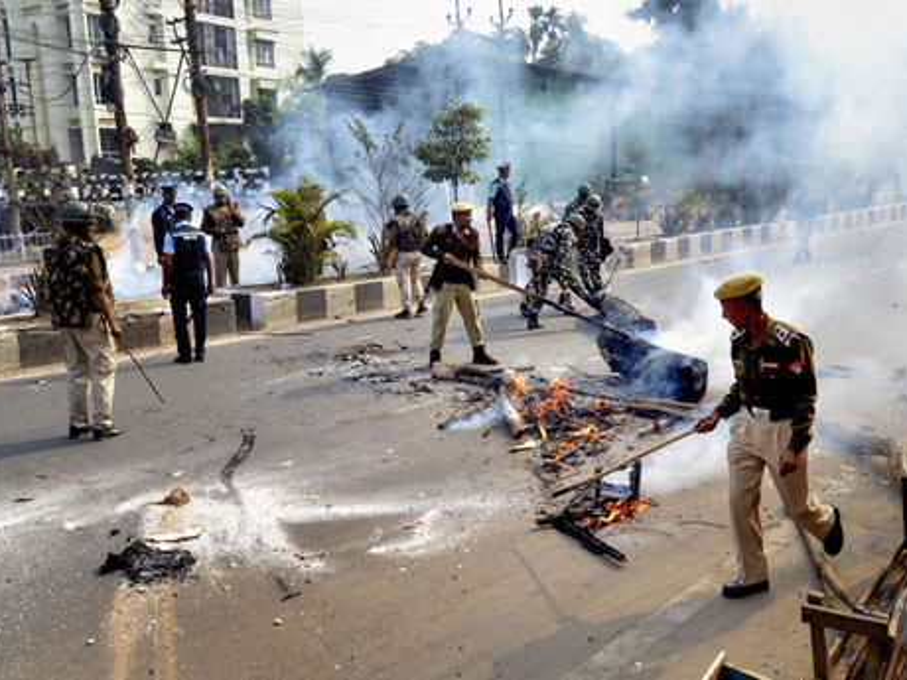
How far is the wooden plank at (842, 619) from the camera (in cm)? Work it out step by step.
Edges: (800, 617), (897, 630)
Actual size ≈ 31.9 cm
Apparent size = √((897 - 800)² + (630 - 617)²) = 98 px
Focal length ≈ 810 px
Distance from the camera = focal length · actual size / apparent size = 810 · 31.9 / 98 = 263.7 cm
